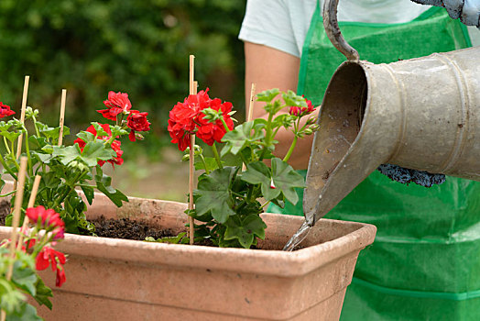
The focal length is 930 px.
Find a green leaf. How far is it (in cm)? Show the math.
Position in the image: (276, 177)
Edges: (246, 171), (303, 187)
Apparent size = √((303 - 246)² + (187 - 171)²) = 59 px
Real size ≈ 7.7 cm
Depth = focal length × real size / apparent size = 930 × 7.7 / 59 = 121.4 cm
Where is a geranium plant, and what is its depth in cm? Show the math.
Position in the image: (252, 148)
Edges: (223, 245), (259, 93)
Apparent size = √((259 - 223)² + (245 - 93)²) = 156 px
Real size ≈ 20.8 cm
Depth = focal length × real size / apparent size = 930 × 20.8 / 156 = 124.0 cm
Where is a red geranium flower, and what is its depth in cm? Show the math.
Position in the image: (186, 118)
Edges: (174, 143), (207, 88)
Apparent size = √((207 - 174)² + (143 - 88)²) = 64 px
Real size ≈ 8.5 cm
Depth = focal length × real size / apparent size = 930 × 8.5 / 64 = 123.5 cm
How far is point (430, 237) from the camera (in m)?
1.743
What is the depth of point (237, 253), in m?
1.101
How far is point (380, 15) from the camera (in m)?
1.759
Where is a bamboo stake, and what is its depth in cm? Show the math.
Position in the image: (192, 156)
Edges: (190, 244), (192, 55)
Apparent size = √((192 - 190)² + (244 - 55)²) = 189 px
Real size ≈ 26.0 cm
Depth = focal length × real size / apparent size = 930 × 26.0 / 189 = 127.9 cm
